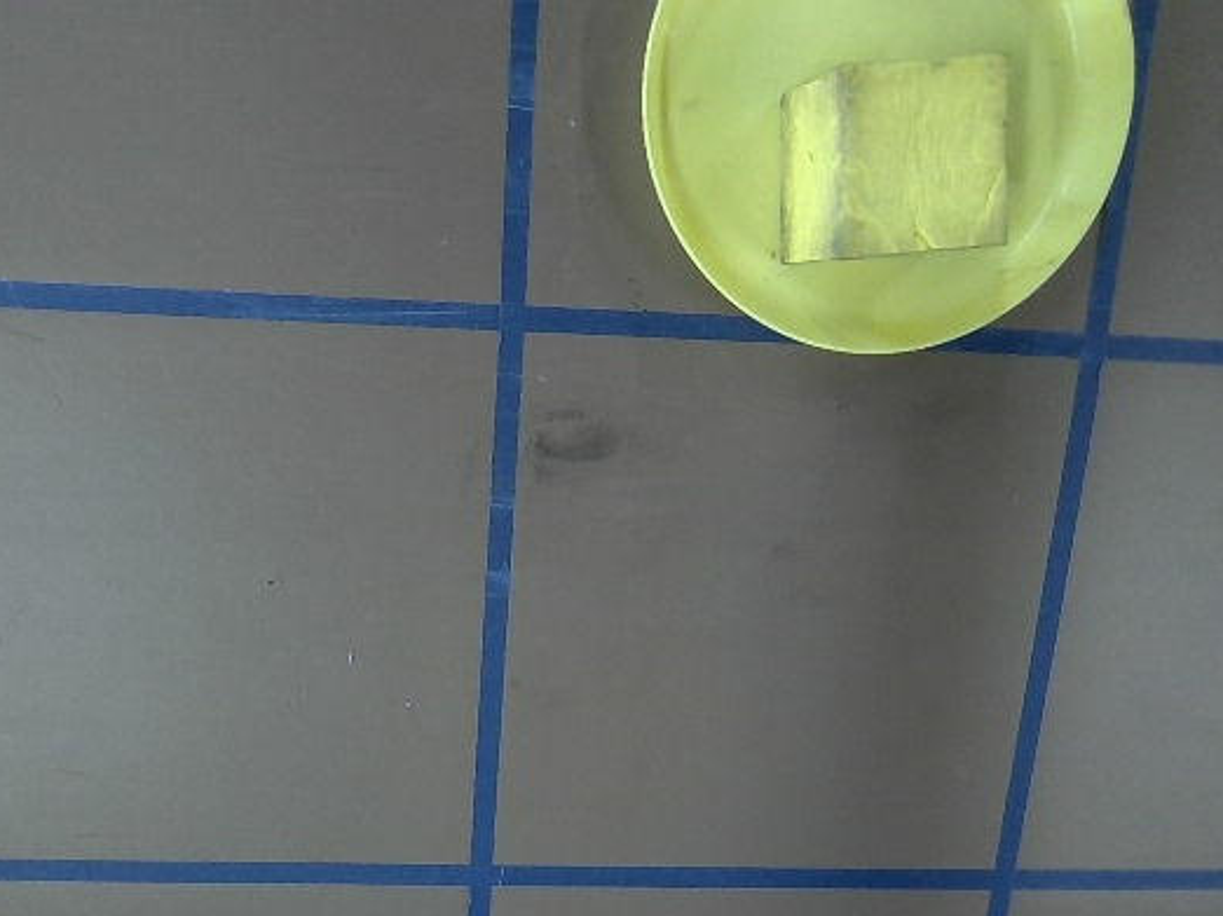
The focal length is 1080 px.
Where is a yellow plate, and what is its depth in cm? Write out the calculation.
Pixel: (722, 223)
Opposite edges: (652, 176), (1116, 176)
Size in pixels = 1116 - 652 = 464 px
Real size ≈ 17.7 cm
Distance = focal length · real size / size in pixels = 1080 · 17.7 / 464 = 41.2 cm
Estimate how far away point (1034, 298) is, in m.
0.43
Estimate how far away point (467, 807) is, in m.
0.47
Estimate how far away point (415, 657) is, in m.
0.45
